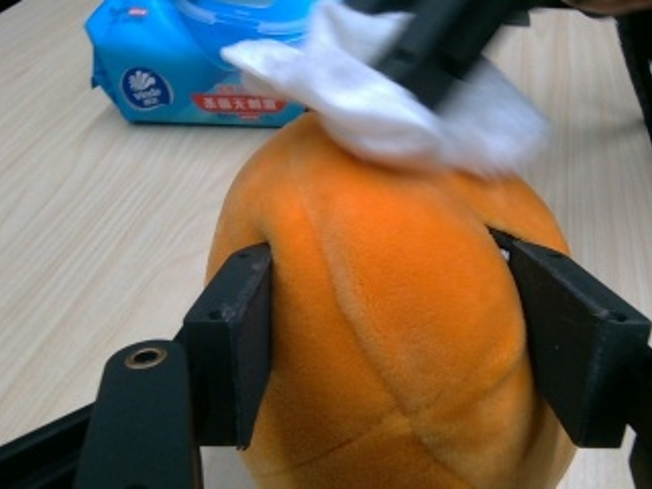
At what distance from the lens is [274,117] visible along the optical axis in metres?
0.289

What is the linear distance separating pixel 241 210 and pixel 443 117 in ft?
0.174

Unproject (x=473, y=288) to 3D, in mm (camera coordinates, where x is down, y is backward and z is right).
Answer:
(8, -78, 27)

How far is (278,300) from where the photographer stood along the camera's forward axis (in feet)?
0.280

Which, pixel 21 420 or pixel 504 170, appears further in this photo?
pixel 21 420

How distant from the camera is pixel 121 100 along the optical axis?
0.303 m

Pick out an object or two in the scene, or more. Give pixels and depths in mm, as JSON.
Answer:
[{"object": "orange plush ball", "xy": [392, 337], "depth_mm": 75}]

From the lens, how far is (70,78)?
37.7 cm

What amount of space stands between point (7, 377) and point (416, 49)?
222 millimetres

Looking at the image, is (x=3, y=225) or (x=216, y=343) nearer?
(x=216, y=343)

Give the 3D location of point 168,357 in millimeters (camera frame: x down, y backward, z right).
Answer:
(17, -66, -23)

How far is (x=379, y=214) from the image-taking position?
0.079 meters

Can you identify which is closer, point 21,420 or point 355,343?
point 355,343

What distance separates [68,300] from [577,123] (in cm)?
31.6

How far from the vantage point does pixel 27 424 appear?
191 millimetres

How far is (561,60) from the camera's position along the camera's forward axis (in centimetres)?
32.7

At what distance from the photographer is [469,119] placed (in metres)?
0.108
